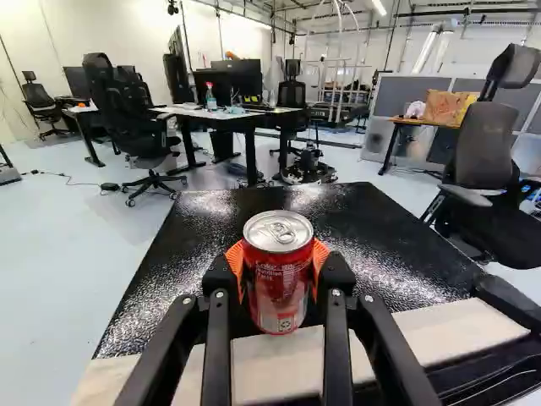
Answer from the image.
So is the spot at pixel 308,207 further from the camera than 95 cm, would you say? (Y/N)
N
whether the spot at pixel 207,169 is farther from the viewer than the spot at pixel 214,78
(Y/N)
Y
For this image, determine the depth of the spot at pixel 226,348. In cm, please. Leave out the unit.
10
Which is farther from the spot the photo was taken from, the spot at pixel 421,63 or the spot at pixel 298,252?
spot at pixel 421,63
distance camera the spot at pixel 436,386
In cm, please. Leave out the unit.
17
